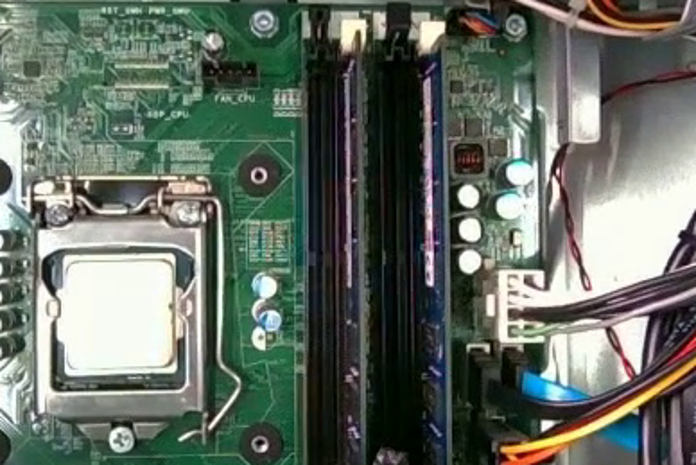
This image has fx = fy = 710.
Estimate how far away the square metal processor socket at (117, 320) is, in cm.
18.9
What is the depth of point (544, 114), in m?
0.214
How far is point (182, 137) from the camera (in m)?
0.200
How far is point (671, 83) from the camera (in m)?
0.224
